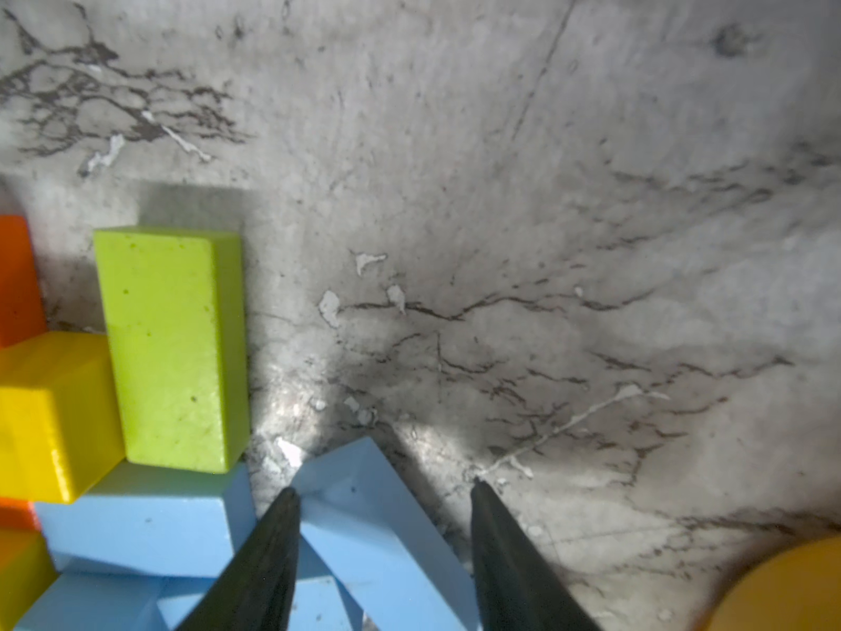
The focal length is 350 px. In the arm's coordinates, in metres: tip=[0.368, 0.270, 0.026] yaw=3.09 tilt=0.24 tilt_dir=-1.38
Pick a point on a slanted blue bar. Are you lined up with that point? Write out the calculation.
Slanted blue bar: pixel (375, 530)
Going straight down, the gripper lands at: (390, 507)
Error right in the image ≈ -0.003 m
Error up in the image ≈ -0.002 m
Image right, in the arm's axes = (cos(yaw), sin(yaw)) = (cos(3.09), sin(3.09)) = (-0.999, 0.052)
Image up, in the arm's axes = (-sin(yaw), cos(yaw)) = (-0.052, -0.999)
Move = error right × image right + error up × image up = -0.003 × (-0.999, 0.052) + (-0.002) × (-0.052, -0.999) = (0.003, 0.002) m
Goal = tip + move = (0.368, 0.270) + (0.003, 0.002) = (0.371, 0.272) m
Length of the move = √(0.003² + 0.002²) = 0.004 m
Lined up (within 0.02 m)? 0.004 < 0.02, so yes
